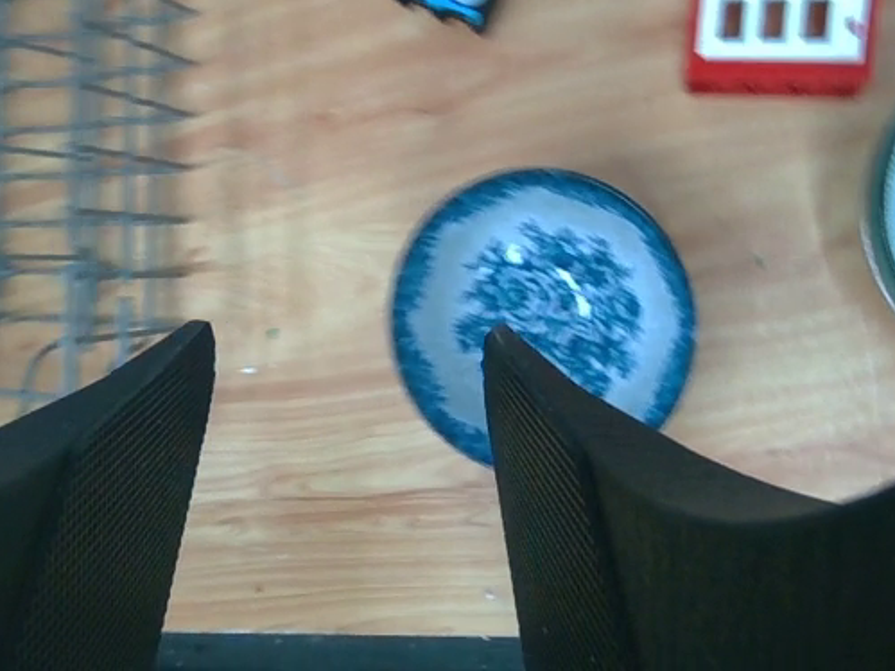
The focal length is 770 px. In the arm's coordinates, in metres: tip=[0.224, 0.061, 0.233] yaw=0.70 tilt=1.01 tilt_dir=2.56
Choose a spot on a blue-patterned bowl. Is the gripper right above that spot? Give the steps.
Blue-patterned bowl: at (538, 253)
Where the gripper would land: (560, 314)
Error right in the picture ~ -0.008 m
Error up in the picture ~ 0.026 m
Picture right, in the arm's axes = (cos(yaw), sin(yaw)) = (cos(0.70), sin(0.70)) = (0.765, 0.644)
Picture up, in the arm's axes = (-sin(yaw), cos(yaw)) = (-0.644, 0.765)
Move = error right * picture right + error up * picture up = -0.008 * (0.765, 0.644) + 0.026 * (-0.644, 0.765) = (-0.023, 0.015) m
New position = tip + move = (0.224, 0.061) + (-0.023, 0.015) = (0.201, 0.076) m
Distance to move = sqrt((-0.023)**2 + 0.015**2) = 0.027 m
Lined up (within 0.02 m)? 0.027 >= 0.02, so no
